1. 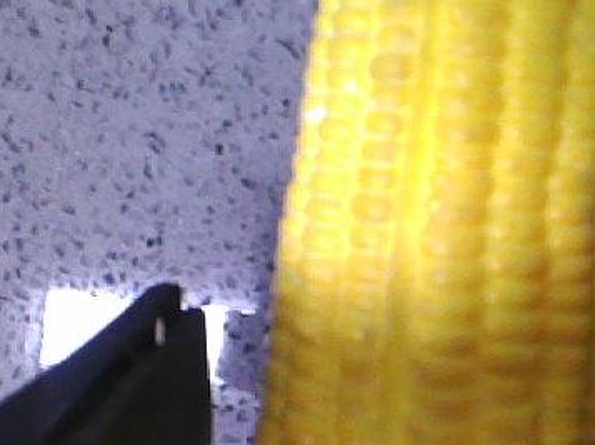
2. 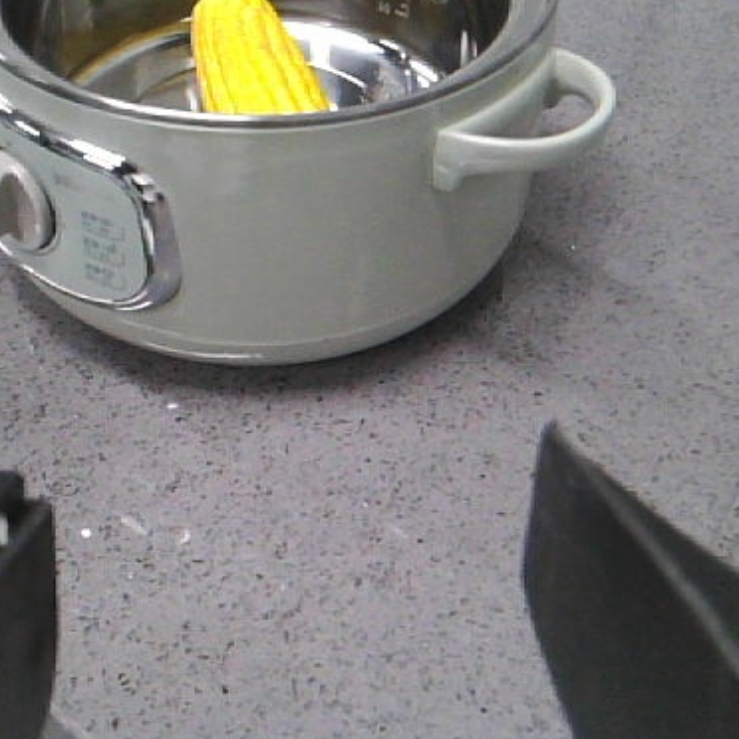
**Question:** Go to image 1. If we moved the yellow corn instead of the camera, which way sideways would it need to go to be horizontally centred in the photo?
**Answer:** left

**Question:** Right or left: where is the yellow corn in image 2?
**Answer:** left

